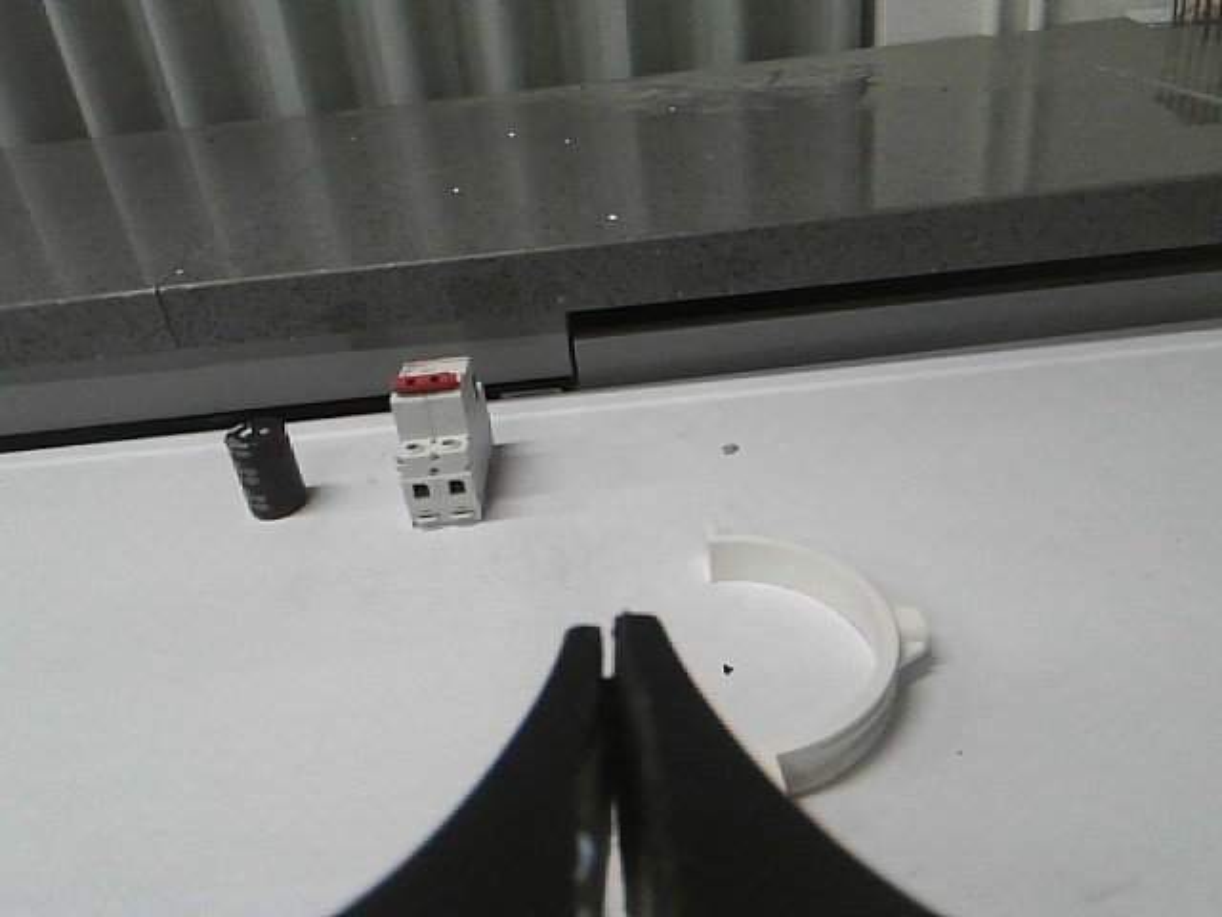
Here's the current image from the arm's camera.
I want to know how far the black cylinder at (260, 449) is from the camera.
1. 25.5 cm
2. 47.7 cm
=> 2
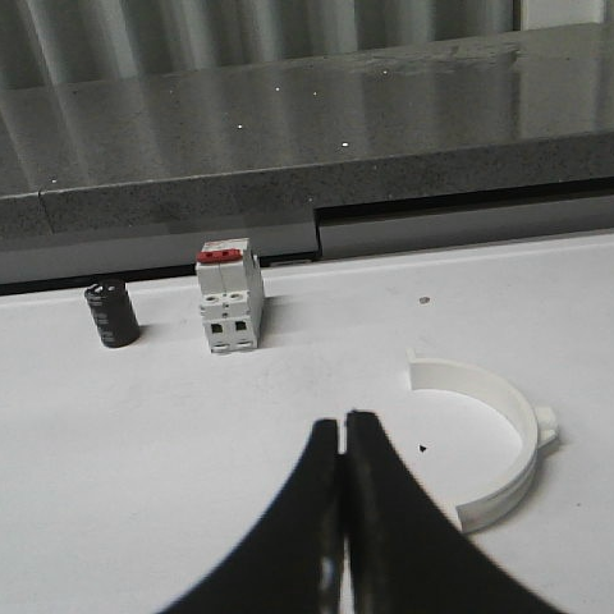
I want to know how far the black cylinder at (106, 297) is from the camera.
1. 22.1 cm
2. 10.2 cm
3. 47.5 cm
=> 3
